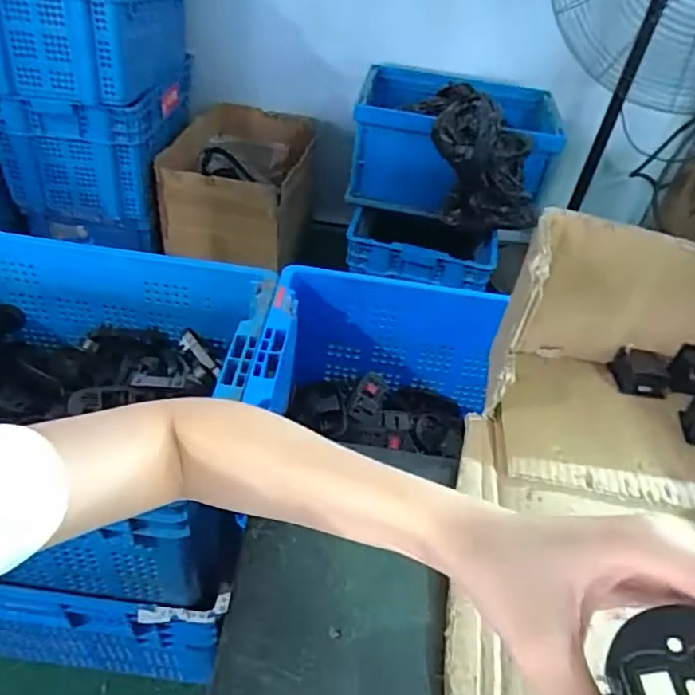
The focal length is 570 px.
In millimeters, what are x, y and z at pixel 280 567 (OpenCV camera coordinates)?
(-42, 137, 359)

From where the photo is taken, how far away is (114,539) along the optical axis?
643 millimetres

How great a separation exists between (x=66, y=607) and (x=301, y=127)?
4.991 feet

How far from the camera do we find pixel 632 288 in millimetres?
490

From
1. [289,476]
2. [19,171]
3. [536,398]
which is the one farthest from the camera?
[19,171]

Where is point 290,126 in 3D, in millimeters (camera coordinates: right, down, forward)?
(-183, -712, 1846)

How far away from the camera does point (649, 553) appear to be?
18.5cm

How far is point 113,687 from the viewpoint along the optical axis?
3.071ft

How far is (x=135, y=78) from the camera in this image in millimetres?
1406

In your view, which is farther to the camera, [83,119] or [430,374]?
[83,119]

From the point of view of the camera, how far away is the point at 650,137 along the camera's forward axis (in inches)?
62.65

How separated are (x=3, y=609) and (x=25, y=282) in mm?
468

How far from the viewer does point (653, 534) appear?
18.6cm

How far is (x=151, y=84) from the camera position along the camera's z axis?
148.1 centimetres

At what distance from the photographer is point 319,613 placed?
34.3cm

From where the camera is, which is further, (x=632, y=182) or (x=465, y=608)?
(x=632, y=182)

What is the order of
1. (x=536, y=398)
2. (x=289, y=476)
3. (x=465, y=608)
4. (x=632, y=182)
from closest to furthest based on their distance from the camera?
(x=289, y=476) < (x=465, y=608) < (x=536, y=398) < (x=632, y=182)

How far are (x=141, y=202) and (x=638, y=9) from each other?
4.388 feet

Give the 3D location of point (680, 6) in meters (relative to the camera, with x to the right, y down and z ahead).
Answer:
(0.769, -0.787, 1.325)

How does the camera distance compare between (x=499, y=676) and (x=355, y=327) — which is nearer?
(x=499, y=676)

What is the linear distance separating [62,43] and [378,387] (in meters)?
1.057

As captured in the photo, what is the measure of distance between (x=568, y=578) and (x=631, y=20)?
162.5cm

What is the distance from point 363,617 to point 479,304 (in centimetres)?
59.3
